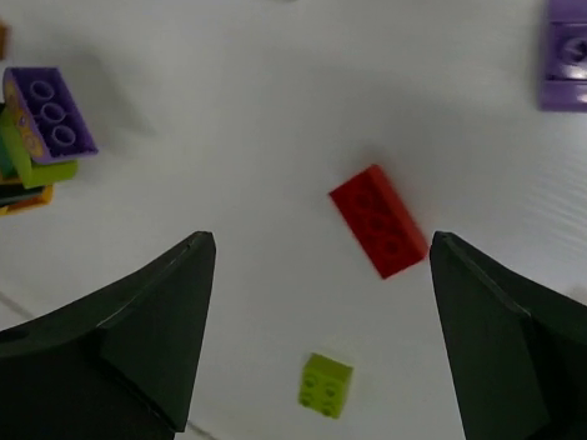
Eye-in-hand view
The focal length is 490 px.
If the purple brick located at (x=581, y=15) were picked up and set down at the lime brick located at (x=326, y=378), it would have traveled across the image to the left.
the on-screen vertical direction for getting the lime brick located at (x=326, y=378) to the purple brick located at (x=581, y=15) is up
